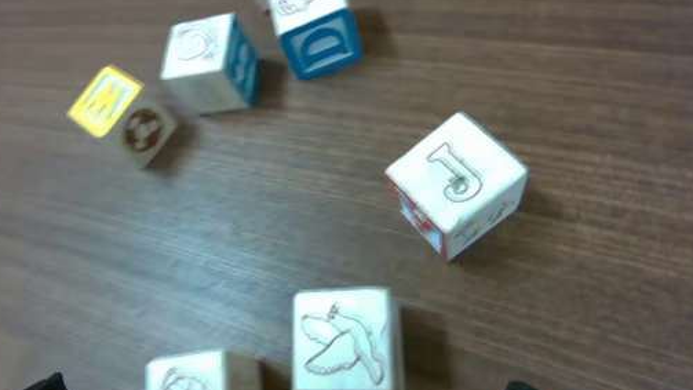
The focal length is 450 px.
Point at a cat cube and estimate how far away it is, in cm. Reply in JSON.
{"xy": [210, 62], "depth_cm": 18.5}
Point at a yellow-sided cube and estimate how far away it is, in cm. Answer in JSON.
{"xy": [115, 110], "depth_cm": 19.4}
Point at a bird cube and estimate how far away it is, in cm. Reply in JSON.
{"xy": [347, 321], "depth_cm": 13.1}
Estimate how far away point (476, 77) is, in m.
0.18
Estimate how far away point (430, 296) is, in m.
0.15
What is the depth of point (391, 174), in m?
0.14
